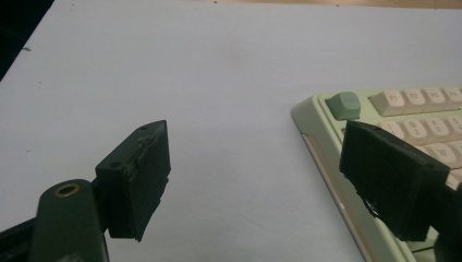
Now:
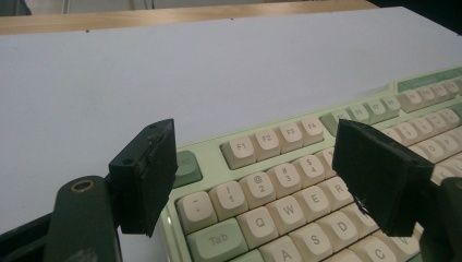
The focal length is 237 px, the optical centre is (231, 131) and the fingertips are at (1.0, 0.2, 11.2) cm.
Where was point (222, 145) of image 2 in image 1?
[372, 97]
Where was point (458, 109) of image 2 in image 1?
out of view
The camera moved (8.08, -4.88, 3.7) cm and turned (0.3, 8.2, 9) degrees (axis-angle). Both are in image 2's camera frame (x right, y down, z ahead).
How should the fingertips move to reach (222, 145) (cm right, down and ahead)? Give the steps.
Match in image 1: (372, 97)
Lens distortion: small
Without the rotation = (372, 97) rotated by (-0.3, -8.2, -9) degrees = (323, 83)
Parallax in x = 323 - 222 = 101 px
Pixels from centre = 323 - 231 = 92 px
Depth = (focal length * move right - pixels from centre * move ahead) / parallax = (237 * 8.08 - 92 * 3.7) / 101 = (1914.96 - 340.4) / 101 = 1574.56 / 101 = 15.6 cm
Right of the camera = (x - centre x) * depth / focal length = (222 - 231) * 15.6 / 237 = -0.6 cm
Down from the camera = (y - centre y) * depth / focal length = (145 - 131) * 15.6 / 237 = 0.9 cm
Offset = (right, down, depth) - fingertips = (-0.6, 0.9, 15.6) - (1.0, 0.2, 11.2) = (-1.6, 0.7, 4.4) cm
Between the fingers? no
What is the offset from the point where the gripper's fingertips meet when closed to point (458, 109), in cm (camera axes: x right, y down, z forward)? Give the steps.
Match in image 1: out of view, so can't triangulate
Depth by eye ~ 20.8 cm
Right of the camera ~ 20.1 cm
Down from the camera ~ -1.9 cm
Offset = (right, down, depth) - fingertips = (20.1, -1.9, 20.8) - (1.0, 0.2, 11.2) = (19.1, -2.1, 9.6) cm
Between the fingers? no
